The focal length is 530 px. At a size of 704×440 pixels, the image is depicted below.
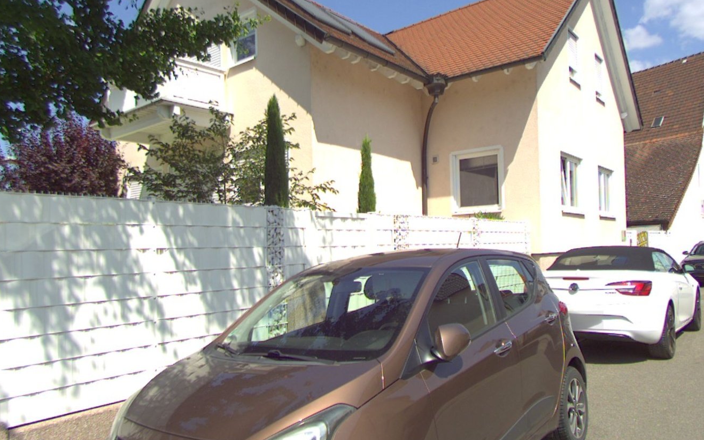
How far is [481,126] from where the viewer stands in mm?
12214

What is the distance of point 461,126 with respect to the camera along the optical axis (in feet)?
41.0

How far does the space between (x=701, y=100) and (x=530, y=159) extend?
20.5m

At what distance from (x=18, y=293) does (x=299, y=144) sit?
695 centimetres

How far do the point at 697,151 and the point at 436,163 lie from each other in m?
16.9

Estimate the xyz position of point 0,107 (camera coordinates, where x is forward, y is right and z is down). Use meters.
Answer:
(5.63, -3.84, -1.18)

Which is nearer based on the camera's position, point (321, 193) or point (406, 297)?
point (406, 297)

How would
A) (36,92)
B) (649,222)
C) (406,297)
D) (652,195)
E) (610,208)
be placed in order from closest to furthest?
(406,297) < (36,92) < (610,208) < (649,222) < (652,195)

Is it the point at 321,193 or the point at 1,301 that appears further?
the point at 321,193

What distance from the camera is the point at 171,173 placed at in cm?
759

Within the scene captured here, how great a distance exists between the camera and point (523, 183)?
1159 cm

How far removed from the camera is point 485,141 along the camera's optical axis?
12.2 m

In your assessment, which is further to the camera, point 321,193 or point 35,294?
point 321,193

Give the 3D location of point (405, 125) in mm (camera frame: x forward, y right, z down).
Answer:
(12547, 1253, -2116)

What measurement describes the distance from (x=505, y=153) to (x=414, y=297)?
7.97 meters

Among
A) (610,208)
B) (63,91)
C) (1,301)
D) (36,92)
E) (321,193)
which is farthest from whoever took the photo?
(610,208)

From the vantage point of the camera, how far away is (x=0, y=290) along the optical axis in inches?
142

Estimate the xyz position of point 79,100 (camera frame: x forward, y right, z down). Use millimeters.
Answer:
(6402, -3356, -1420)

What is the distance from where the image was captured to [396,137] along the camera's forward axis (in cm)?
1223

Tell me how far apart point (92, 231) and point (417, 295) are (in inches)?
107

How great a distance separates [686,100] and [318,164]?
24.8 meters

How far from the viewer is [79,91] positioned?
5.88 m

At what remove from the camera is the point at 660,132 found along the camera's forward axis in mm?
26892
